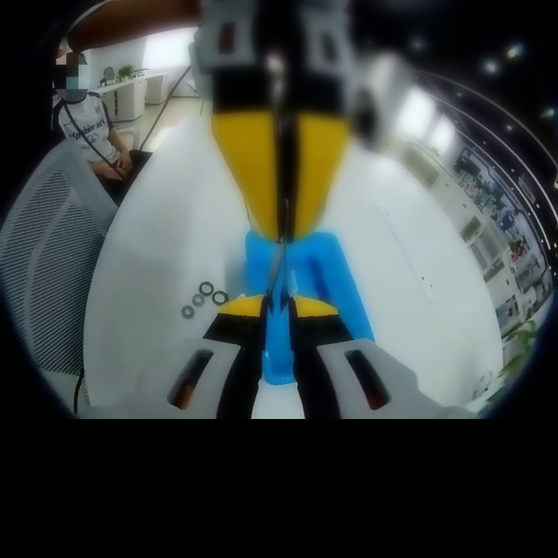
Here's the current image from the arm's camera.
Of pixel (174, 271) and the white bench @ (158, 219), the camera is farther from the white bench @ (158, 219).
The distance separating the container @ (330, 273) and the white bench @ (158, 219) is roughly 267 mm.
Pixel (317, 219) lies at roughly 72 mm from the camera.
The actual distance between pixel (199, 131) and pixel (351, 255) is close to 532 mm.
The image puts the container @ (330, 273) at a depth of 234 mm.
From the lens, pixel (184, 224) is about 249 mm away.
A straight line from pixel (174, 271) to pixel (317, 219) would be 205 mm long.
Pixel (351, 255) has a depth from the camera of 300 mm.
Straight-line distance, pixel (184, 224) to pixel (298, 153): 244 mm.
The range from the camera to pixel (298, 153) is 62 mm.
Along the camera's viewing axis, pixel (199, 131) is 489 mm out.
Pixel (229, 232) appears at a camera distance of 265 mm.
